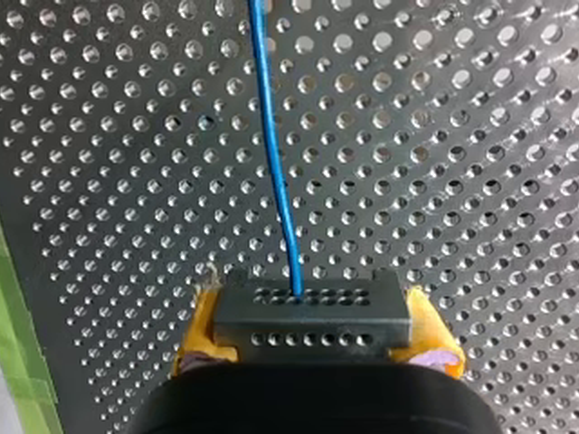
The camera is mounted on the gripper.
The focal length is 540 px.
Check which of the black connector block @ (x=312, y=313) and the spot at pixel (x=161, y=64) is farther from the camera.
The spot at pixel (x=161, y=64).
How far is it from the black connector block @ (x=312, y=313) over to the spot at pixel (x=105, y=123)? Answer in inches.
10.2 inches.
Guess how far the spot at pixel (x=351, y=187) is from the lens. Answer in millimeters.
324 millimeters.
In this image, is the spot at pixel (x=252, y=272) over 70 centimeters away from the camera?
No.
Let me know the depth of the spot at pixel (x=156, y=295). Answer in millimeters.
384 millimeters.
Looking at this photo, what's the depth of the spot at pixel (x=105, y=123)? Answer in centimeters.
33.0 centimeters.
